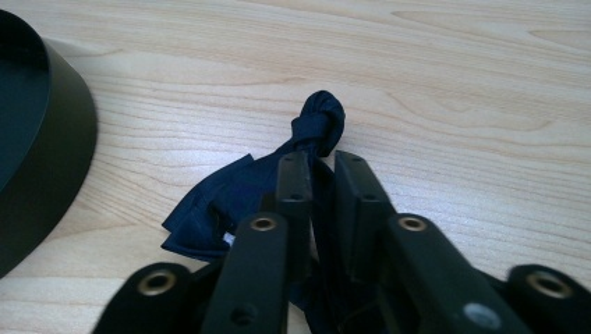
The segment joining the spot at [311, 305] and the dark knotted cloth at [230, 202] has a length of 4.4 cm.
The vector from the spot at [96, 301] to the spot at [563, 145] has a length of 21.3 cm.
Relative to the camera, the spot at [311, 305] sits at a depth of 9.2 cm.
